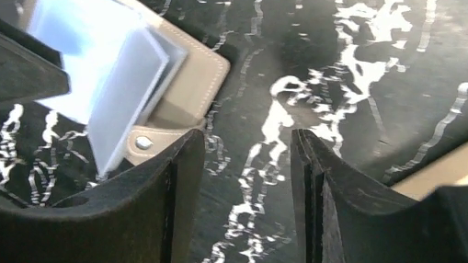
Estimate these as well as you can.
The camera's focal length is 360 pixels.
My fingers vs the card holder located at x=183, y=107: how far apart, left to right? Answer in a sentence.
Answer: I'd say 1.9 in left.
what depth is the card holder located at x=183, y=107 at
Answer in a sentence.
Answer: The depth is 9.8 in.
